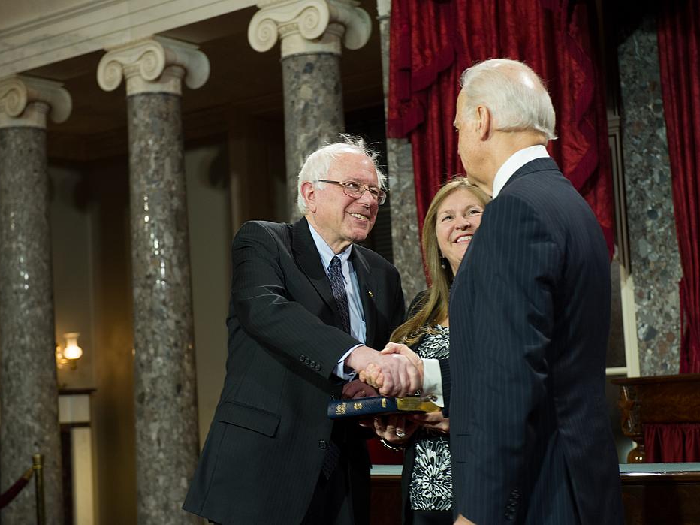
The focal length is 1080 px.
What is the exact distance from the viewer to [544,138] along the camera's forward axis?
2385mm

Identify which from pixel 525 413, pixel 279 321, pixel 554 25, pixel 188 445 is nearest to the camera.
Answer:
pixel 525 413

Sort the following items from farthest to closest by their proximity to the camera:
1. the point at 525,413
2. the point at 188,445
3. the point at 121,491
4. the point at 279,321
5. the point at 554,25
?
the point at 121,491, the point at 188,445, the point at 554,25, the point at 279,321, the point at 525,413

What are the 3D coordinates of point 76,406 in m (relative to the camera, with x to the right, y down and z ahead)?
(-3.45, 1.82, 13.58)

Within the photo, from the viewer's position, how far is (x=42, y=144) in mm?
9996

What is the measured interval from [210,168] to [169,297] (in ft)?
15.8

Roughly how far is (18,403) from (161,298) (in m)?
1.92

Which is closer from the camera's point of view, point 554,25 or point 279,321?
point 279,321

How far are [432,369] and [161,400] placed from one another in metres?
6.05

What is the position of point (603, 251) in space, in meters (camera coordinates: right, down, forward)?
(0.54, -0.02, 2.30)

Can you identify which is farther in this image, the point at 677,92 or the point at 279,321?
the point at 677,92

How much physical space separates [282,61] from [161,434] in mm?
3101

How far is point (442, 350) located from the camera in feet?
10.7

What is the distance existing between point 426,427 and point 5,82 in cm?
786

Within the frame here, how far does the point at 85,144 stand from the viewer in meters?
14.3

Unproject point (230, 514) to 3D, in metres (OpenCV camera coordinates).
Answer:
(-0.34, 0.71, 3.01)

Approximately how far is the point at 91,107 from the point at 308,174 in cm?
974

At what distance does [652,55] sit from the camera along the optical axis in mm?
8101

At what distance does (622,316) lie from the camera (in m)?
8.45

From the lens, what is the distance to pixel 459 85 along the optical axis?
723 centimetres

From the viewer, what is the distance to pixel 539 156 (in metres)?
2.35

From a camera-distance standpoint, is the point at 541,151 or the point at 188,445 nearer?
the point at 541,151

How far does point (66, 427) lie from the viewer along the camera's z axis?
44.0 feet
